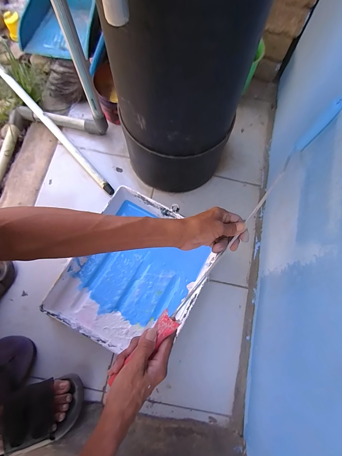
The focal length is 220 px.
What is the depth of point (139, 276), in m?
0.505
